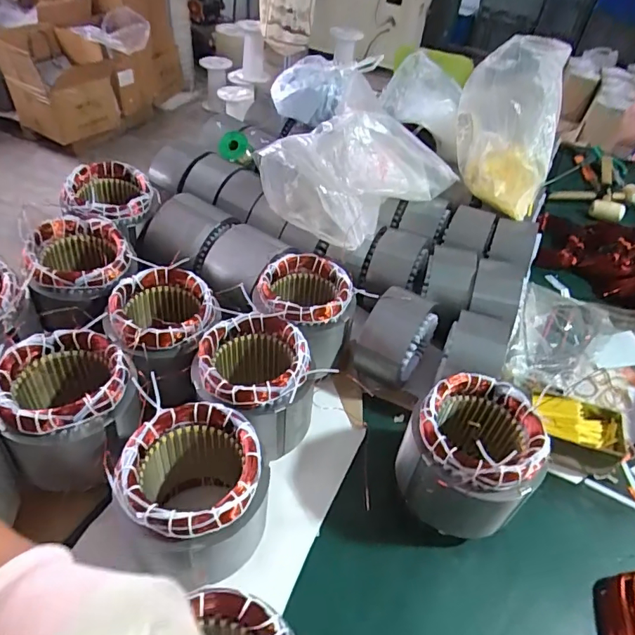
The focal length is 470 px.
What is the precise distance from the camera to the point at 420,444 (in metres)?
0.559

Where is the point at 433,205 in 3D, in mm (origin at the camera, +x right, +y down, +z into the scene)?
(233, -224, 937)

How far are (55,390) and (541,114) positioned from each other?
0.944 meters

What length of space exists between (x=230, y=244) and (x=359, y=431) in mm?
381

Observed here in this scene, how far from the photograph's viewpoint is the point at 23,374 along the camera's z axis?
56.1 centimetres

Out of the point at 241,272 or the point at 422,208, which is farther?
the point at 422,208

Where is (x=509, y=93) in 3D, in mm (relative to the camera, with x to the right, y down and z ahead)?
(359, -419, 874)

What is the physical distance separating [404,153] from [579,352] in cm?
48.6

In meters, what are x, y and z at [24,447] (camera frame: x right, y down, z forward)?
(-0.322, 0.142, 0.513)

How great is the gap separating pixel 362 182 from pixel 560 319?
49.0 centimetres

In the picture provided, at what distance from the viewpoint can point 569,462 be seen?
693 mm

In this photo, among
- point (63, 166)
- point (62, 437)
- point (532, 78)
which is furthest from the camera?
point (63, 166)

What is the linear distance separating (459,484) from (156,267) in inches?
19.50

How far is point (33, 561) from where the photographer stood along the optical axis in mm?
258

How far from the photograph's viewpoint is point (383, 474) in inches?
25.34

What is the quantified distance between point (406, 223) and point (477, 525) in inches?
22.94

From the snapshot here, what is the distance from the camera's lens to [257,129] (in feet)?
3.479

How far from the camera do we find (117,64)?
2.463m

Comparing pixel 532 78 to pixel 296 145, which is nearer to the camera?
pixel 296 145

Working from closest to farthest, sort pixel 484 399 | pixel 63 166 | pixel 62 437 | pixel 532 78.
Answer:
pixel 62 437 < pixel 484 399 < pixel 532 78 < pixel 63 166

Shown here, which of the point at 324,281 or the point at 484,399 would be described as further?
the point at 324,281

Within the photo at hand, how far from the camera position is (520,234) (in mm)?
895

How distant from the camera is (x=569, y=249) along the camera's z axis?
105.8 cm
